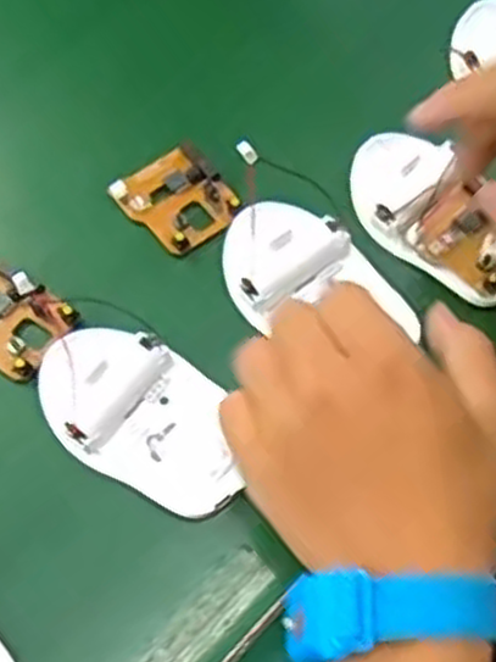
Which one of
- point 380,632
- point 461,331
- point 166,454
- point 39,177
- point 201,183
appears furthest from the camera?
point 39,177

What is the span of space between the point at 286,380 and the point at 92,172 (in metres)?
0.56

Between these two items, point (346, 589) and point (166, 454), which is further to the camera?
point (166, 454)

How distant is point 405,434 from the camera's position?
11.44 inches

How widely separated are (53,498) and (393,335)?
0.17 metres

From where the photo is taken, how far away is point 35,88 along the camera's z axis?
78.9 cm

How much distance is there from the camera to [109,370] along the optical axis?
1.244 feet

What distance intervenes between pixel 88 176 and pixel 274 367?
54.4cm

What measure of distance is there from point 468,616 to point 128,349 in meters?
0.18

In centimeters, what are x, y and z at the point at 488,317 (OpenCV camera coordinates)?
(10.5, -0.6, 39.6)

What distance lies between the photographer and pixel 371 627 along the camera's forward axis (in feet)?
0.89

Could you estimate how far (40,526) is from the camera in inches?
15.33

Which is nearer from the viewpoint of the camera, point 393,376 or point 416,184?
point 393,376

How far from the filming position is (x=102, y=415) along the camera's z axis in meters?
0.37

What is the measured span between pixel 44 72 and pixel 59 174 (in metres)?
0.08

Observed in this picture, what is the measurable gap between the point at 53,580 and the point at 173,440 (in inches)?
3.13

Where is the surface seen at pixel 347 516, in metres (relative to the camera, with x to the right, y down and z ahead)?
(0.033, 0.061, 0.294)

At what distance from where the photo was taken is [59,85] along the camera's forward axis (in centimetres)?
80.1

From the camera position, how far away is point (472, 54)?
0.45 metres

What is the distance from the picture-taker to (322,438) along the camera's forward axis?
29.6cm

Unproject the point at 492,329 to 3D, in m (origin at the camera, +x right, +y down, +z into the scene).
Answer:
(0.107, -0.001, 0.395)

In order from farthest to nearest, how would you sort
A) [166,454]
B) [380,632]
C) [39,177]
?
[39,177]
[166,454]
[380,632]

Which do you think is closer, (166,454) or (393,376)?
(393,376)
